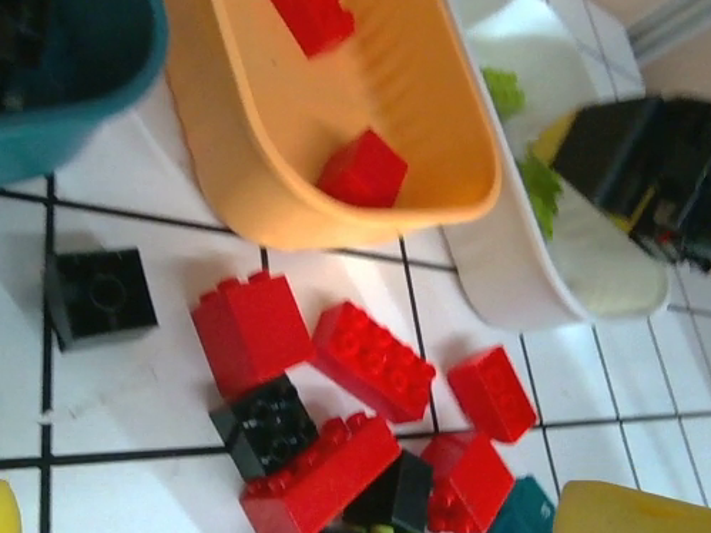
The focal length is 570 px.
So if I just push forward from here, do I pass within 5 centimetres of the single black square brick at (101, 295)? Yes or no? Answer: no
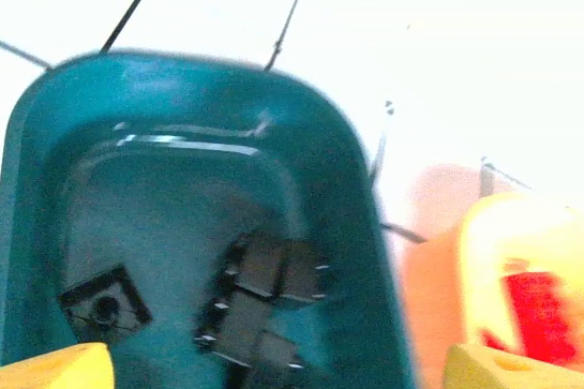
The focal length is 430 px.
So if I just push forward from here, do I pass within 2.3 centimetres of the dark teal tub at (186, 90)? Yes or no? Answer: no
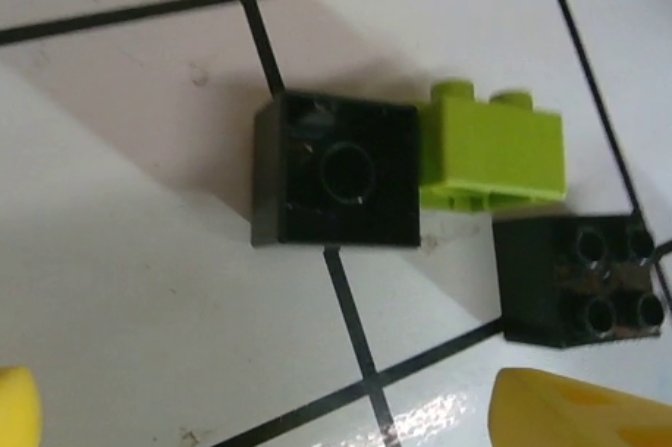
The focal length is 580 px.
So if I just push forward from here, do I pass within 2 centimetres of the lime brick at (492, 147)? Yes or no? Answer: no
